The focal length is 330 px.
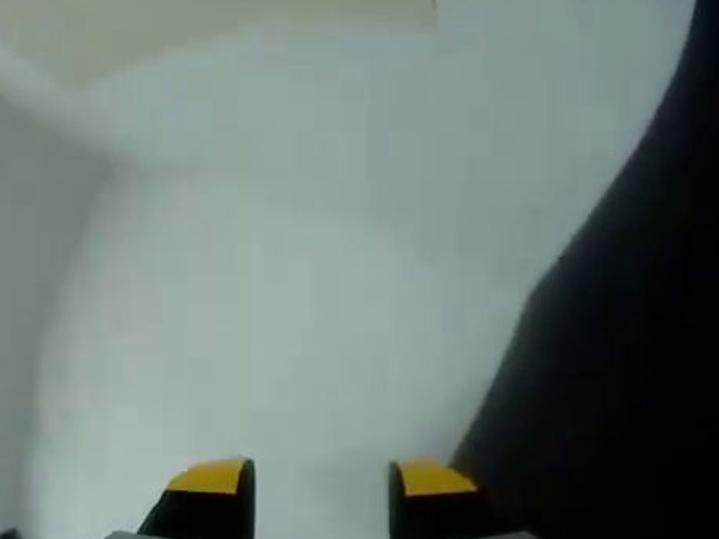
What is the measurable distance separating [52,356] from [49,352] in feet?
0.139

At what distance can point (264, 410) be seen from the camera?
0.657 metres

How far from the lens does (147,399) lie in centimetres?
73.4

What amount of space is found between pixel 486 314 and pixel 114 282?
109.2 cm

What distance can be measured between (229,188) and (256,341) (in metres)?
0.433

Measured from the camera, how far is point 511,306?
23.66 inches

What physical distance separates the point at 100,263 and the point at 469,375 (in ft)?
4.001

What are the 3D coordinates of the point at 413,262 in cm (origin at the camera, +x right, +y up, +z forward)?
(11.1, 1.6, 67.3)

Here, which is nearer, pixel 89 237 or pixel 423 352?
pixel 423 352

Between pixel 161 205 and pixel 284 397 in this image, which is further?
pixel 161 205

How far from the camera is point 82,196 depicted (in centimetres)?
97.9

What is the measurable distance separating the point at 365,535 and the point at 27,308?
1.463 m

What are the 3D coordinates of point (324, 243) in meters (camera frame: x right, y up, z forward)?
(-0.078, 0.058, 0.734)

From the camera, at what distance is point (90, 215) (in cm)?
102.8

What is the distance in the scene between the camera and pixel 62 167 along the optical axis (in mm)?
860

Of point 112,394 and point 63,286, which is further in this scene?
point 63,286

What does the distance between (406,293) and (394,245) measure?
0.343ft

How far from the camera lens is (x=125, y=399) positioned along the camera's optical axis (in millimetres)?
751

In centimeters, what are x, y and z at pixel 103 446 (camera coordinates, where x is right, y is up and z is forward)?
(-81.4, -55.8, 71.9)

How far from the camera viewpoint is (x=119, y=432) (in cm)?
72.4

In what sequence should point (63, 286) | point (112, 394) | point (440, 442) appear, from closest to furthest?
point (440, 442)
point (112, 394)
point (63, 286)

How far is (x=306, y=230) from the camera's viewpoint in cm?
75.3

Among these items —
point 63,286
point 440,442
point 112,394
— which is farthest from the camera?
point 63,286
